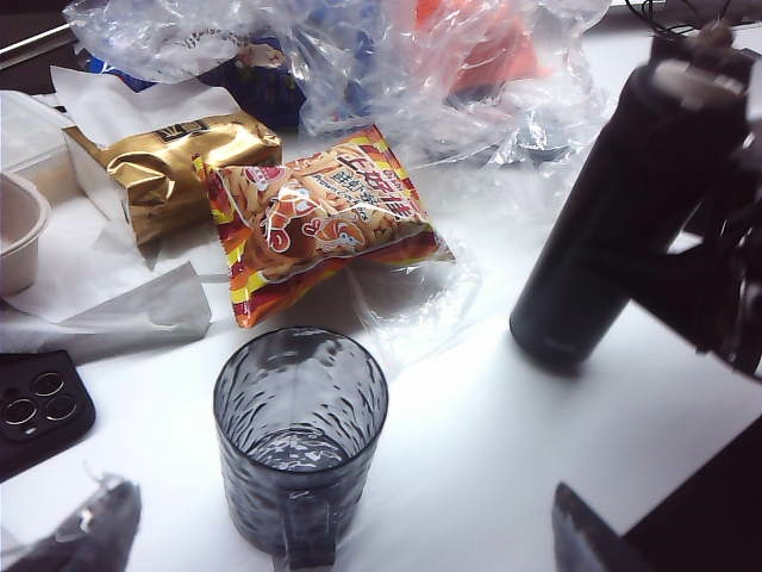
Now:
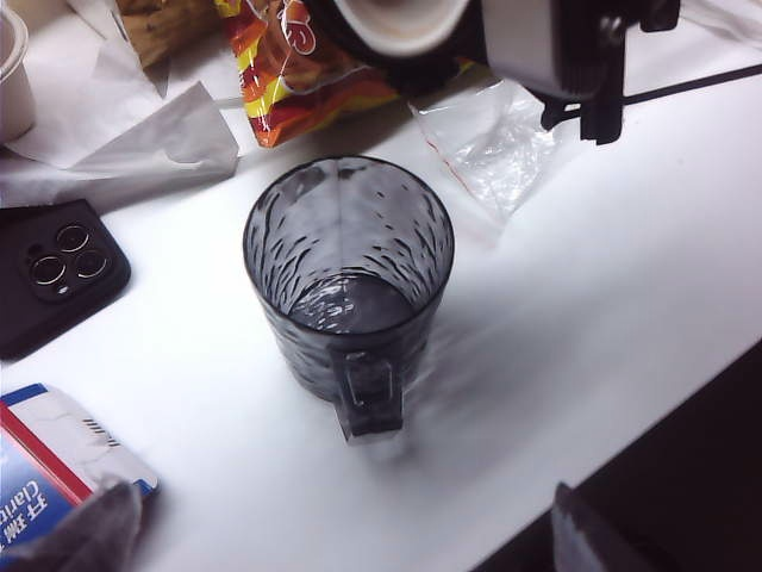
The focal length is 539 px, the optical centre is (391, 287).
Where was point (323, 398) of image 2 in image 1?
[260, 548]
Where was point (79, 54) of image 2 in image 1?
[83, 229]
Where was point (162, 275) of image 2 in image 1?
[124, 423]
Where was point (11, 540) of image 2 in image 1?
out of view
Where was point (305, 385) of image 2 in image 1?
[246, 534]
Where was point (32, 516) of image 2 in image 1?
out of view
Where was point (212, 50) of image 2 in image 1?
[201, 235]
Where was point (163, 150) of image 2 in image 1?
[146, 313]
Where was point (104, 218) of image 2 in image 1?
[79, 368]
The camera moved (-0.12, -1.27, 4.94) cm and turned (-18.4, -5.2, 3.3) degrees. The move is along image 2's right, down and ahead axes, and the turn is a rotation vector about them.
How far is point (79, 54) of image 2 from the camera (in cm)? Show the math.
Same point in image 1: (83, 229)
Lens distortion: small
Without the rotation = (83, 229) rotated by (18.4, 5.2, -3.3) degrees = (115, 67)
Parallax in x = 115 - 79 = 36 px
Pixels from centre = 115 - 391 = -276 px
Depth = (focal length * move right - pixels from centre * move ahead) / parallax = (539 * (-0.12) - (-276) * 4.94) / 36 = (-64.68 - (-1363.44)) / 36 = 1298.76 / 36 = 36.1 cm
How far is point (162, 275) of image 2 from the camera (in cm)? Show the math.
Same point in image 1: (124, 423)
Lens distortion: small
Without the rotation = (124, 423) rotated by (18.4, 5.2, -3.3) degrees = (193, 258)
Parallax in x = 193 - 162 = 31 px
Pixels from centre = 193 - 391 = -198 px
Depth = (focal length * move right - pixels from centre * move ahead) / parallax = (539 * (-0.12) - (-198) * 4.94) / 31 = (-64.68 - (-978.12)) / 31 = 913.44 / 31 = 29.5 cm
